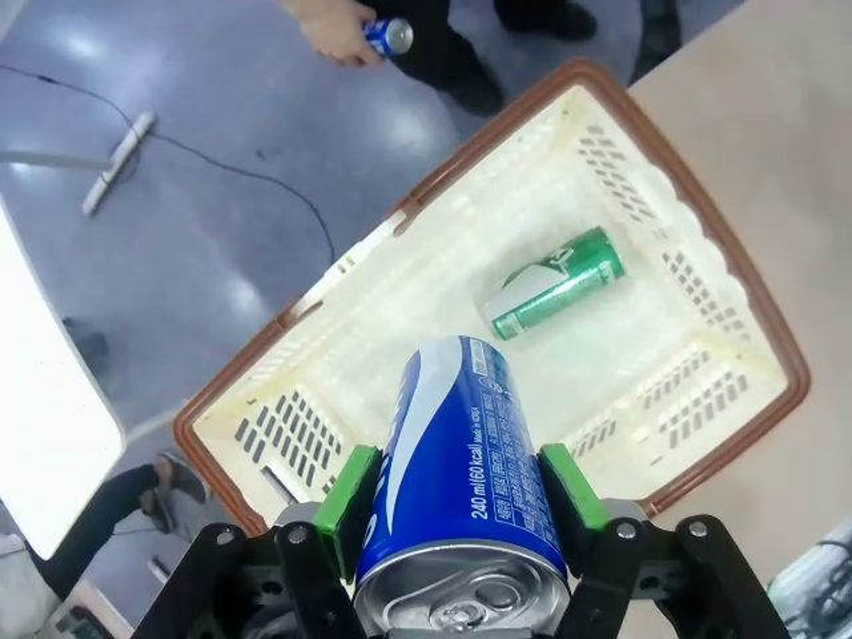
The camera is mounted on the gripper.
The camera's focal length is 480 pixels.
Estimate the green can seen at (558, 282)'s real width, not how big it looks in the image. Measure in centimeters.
roughly 4.6 centimeters
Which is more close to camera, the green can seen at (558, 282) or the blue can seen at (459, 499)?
the blue can
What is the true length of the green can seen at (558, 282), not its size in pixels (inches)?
roughly 5.1 inches
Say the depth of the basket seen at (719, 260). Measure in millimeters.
roughly 244 millimeters
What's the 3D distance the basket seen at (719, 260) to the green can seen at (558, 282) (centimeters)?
roughly 17.0 centimeters
